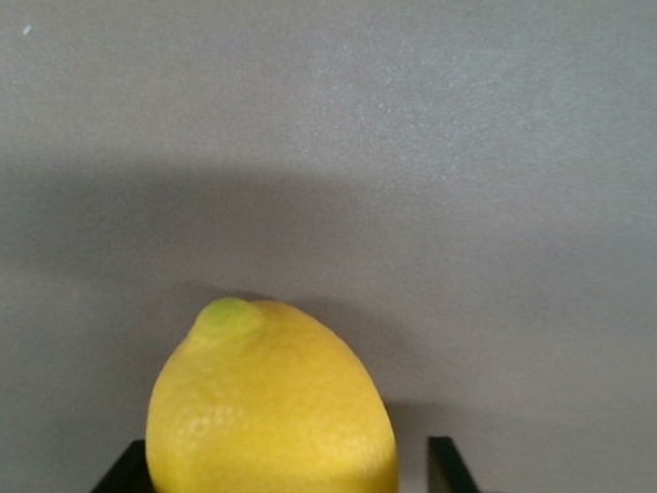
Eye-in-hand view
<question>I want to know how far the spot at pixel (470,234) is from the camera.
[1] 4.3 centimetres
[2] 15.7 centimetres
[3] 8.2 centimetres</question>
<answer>2</answer>
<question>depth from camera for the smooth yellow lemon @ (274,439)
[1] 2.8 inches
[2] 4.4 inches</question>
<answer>2</answer>
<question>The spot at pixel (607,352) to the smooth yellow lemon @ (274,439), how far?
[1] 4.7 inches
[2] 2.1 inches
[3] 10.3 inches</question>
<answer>1</answer>
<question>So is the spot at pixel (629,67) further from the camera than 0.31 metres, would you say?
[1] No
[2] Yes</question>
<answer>1</answer>
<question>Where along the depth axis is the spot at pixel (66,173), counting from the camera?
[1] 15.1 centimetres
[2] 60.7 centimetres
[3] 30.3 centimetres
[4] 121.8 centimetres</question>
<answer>1</answer>
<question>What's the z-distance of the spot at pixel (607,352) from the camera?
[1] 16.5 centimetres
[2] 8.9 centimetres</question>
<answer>1</answer>
